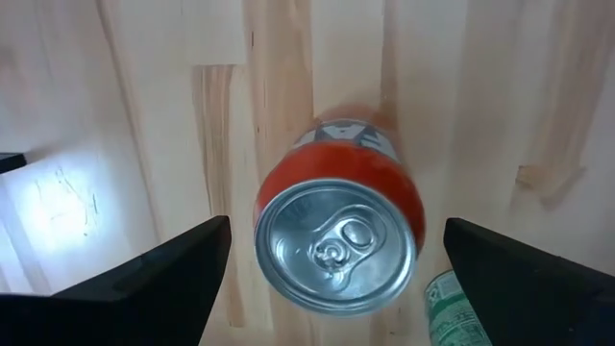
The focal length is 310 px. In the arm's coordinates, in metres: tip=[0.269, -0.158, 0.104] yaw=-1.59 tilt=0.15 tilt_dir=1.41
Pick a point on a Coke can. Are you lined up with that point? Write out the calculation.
Coke can: pixel (340, 230)
Where the gripper would land: (339, 230)
Gap right in the image: about 0.002 m
Gap up in the image: about 0.005 m
Image right, in the arm's axes = (cos(yaw), sin(yaw)) = (cos(-1.59), sin(-1.59)) = (-0.019, -1.000)
Image up, in the arm's axes = (-sin(yaw), cos(yaw)) = (1.000, -0.019)
Move = gap right * image right + gap up * image up = 0.002 * (-0.019, -1.000) + 0.005 * (1.000, -0.019) = (0.005, -0.002) m
New position = tip + move = (0.269, -0.158) + (0.005, -0.002) = (0.274, -0.160) m
Distance to move = sqrt(0.005^2 + (-0.002)^2) = 0.005 m
Lined up (within 0.02 m)? 0.005 < 0.02, so yes
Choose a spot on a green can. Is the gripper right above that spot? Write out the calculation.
Green can: pixel (455, 328)
Where the gripper would land: (339, 230)
Gap right in the image: about 0.070 m
Gap up in the image: about -0.094 m
Image right, in the arm's axes = (cos(yaw), sin(yaw)) = (cos(-1.59), sin(-1.59)) = (-0.019, -1.000)
Image up, in the arm's axes = (-sin(yaw), cos(yaw)) = (1.000, -0.019)
Move = gap right * image right + gap up * image up = 0.070 * (-0.019, -1.000) + (-0.094) * (1.000, -0.019) = (-0.095, -0.068) m
New position = tip + move = (0.269, -0.158) + (-0.095, -0.068) = (0.174, -0.226) m
Distance to move = sqrt((-0.095)^2 + (-0.068)^2) = 0.117 m
Lined up (within 0.02 m)? 0.117 >= 0.02, so no
